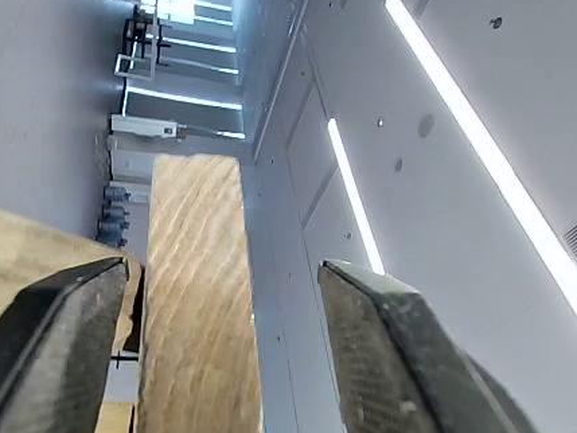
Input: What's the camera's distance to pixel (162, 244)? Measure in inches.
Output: 4.1
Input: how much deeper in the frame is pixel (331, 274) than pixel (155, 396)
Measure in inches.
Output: 0.8
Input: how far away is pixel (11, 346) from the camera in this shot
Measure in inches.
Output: 2.1
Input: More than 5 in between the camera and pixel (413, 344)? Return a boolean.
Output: False
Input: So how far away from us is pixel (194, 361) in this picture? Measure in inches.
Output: 3.5
